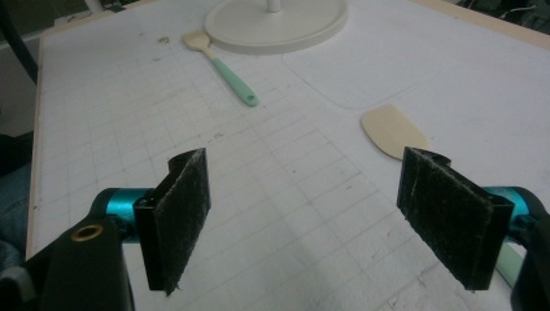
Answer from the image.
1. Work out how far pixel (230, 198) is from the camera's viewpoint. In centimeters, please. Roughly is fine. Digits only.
22
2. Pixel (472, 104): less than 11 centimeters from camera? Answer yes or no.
no
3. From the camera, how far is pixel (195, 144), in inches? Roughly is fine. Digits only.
10
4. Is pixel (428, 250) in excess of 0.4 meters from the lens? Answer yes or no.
no
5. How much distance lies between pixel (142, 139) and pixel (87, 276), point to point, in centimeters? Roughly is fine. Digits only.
25
